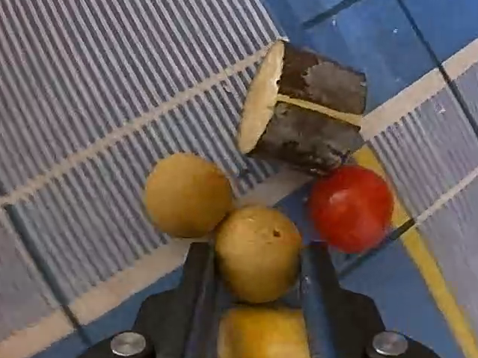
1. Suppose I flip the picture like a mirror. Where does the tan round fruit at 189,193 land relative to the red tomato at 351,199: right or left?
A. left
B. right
B
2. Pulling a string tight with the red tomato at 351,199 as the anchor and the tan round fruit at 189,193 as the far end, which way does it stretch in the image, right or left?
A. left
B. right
A
